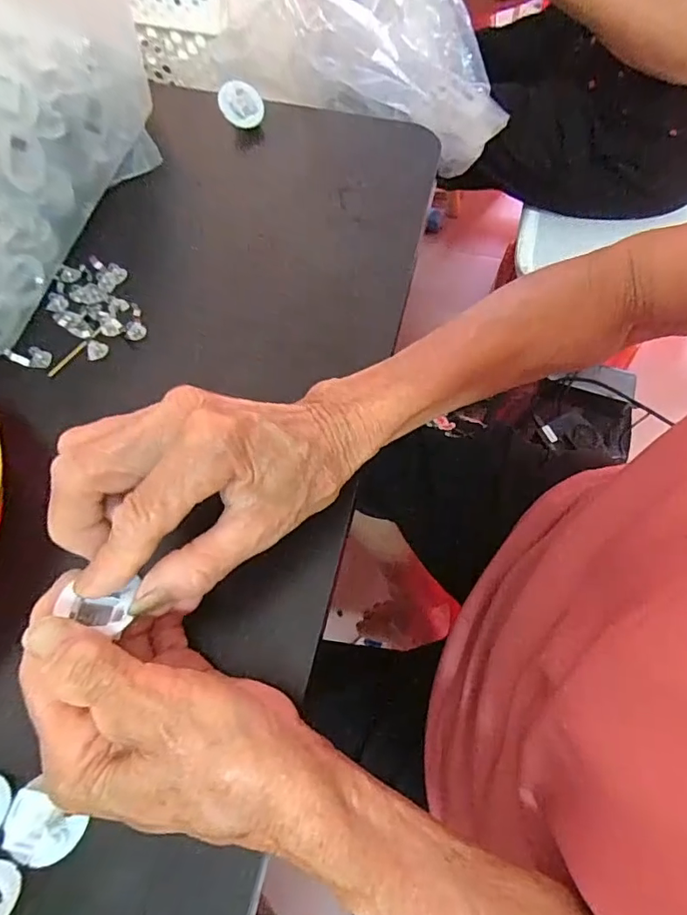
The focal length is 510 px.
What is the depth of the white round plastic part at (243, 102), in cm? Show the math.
Endpoints: (240, 81), (241, 130)
Real span ≈ 3.7 cm
Apparent span = sqrt((241 - 240)^2 + (130 - 81)^2) = 49 px
Distance = focal length * real span / apparent span = 510 * 3.7 / 49 = 38.5 cm
